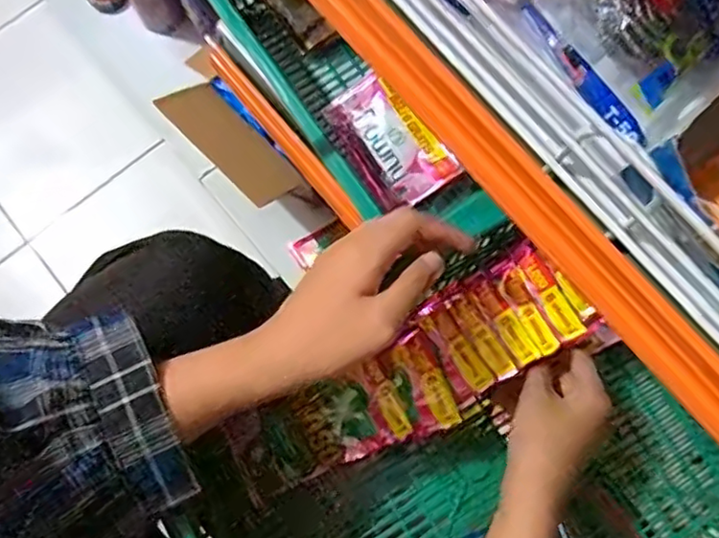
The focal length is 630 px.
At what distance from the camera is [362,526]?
45.6cm

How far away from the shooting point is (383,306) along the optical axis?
34.8 centimetres

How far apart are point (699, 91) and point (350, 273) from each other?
23.8cm

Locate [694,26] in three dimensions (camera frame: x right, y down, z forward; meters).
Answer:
(0.142, -0.103, 0.269)

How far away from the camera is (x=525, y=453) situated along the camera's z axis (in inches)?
15.75

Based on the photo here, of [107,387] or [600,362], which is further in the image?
[600,362]

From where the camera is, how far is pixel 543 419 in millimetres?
413

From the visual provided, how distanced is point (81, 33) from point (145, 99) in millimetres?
355

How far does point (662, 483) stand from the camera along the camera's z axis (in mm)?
495

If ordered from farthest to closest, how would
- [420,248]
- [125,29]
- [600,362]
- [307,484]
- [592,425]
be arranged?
1. [125,29]
2. [600,362]
3. [307,484]
4. [592,425]
5. [420,248]

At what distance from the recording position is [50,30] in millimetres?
1704

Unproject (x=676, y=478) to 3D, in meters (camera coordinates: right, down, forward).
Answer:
(0.247, 0.163, 0.493)

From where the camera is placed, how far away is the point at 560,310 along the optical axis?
44.1 cm

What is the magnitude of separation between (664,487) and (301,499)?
0.926ft

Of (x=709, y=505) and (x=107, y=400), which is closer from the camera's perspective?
(x=107, y=400)

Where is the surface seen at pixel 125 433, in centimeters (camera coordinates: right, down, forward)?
(-11.8, 8.3, 32.0)

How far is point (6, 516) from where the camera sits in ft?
0.99

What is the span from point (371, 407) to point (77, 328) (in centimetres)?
20.0

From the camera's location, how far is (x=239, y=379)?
13.22 inches

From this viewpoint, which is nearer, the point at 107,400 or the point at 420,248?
the point at 107,400

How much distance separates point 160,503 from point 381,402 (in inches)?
6.34

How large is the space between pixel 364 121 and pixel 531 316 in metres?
0.21

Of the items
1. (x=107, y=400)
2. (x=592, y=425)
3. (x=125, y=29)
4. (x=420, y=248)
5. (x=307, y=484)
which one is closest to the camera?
(x=107, y=400)
